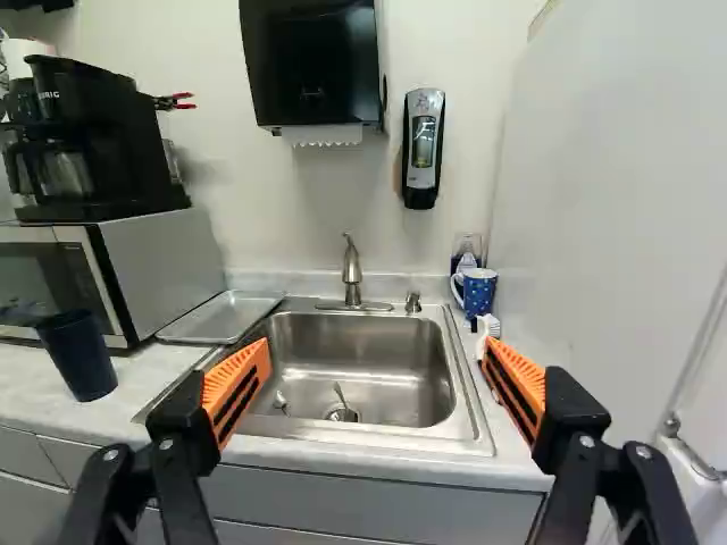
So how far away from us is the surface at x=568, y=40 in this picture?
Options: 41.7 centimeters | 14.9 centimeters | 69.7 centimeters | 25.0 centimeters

41.7 centimeters

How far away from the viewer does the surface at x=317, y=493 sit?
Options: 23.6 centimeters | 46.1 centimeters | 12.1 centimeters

46.1 centimeters

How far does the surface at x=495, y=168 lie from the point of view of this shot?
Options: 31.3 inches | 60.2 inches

31.3 inches

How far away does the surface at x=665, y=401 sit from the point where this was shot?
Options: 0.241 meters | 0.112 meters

0.241 meters

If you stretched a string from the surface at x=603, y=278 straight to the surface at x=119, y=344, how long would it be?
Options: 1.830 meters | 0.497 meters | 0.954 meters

0.954 meters

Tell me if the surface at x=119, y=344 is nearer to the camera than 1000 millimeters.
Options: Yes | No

Yes

